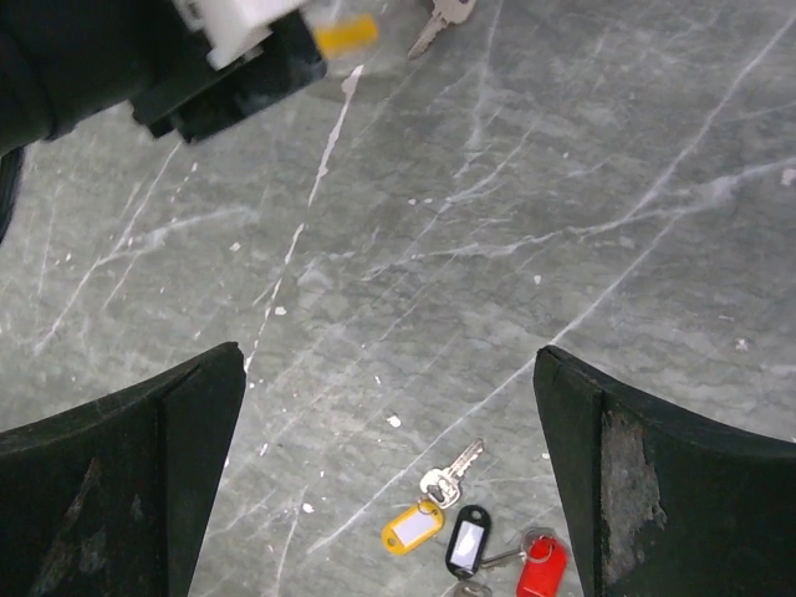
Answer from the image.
- To bring the red-tagged key @ x=542, y=572 to the yellow tag @ x=421, y=521, should the robot move it toward the left or the right side of the image?
= left
- Suppose the fingers open to 0.34 inches. Is the yellow tag @ x=421, y=521 narrow enough to slip between them?
= Nope.
